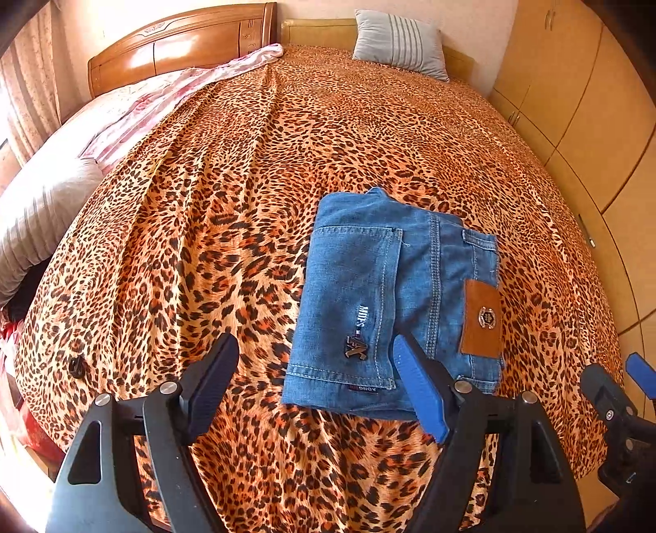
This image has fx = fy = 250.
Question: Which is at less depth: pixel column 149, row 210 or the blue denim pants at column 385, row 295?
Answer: the blue denim pants at column 385, row 295

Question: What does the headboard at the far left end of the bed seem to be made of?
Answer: It seems to be made of polished brown wood.

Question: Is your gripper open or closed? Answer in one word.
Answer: Open

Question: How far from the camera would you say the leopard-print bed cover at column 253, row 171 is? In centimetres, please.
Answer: approx. 35.6 centimeters

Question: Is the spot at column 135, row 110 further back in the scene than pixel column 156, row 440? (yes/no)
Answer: yes

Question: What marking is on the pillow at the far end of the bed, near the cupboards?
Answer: Darker stripes on grey

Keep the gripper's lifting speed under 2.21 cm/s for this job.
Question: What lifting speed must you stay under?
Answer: 2.21 cm/s

